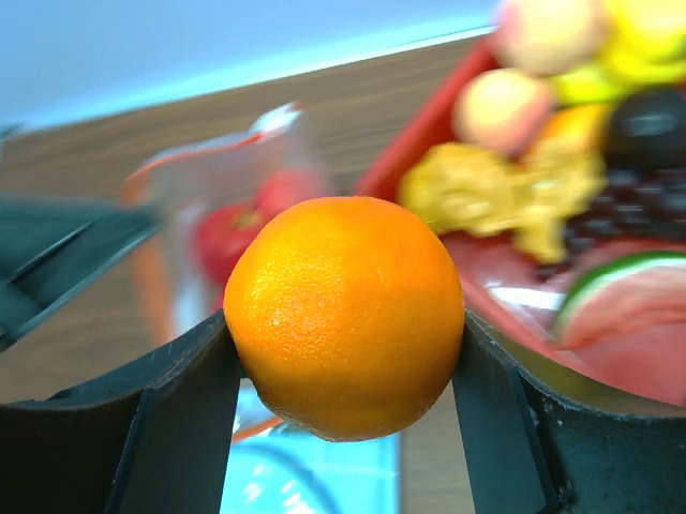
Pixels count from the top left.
more distant of the watermelon slice near (632, 312) / the orange near (343, 312): watermelon slice
distance between the spot at (106, 460) and the spot at (448, 496) (cm): 39
front-most of the spot at (106, 460), the spot at (604, 303): spot at (106, 460)
the spot at (261, 345) observed depth (cm): 11
